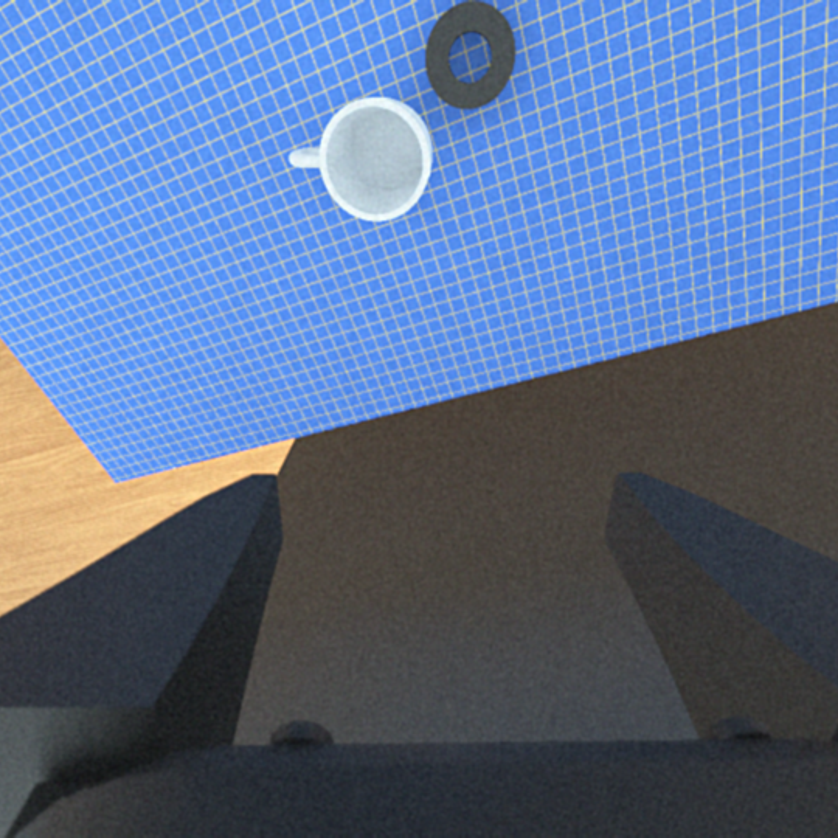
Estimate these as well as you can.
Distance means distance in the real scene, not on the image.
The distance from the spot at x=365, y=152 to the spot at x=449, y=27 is 10.9 centimetres.
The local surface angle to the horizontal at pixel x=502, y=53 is 0°.
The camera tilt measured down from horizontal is 57°.
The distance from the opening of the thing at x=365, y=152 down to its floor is 7.5 centimetres.
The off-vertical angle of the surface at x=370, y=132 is 90°.
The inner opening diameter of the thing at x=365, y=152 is 7.1 centimetres.
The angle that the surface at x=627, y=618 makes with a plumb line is 0°.
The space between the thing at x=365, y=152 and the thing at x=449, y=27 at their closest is 2.0 centimetres.
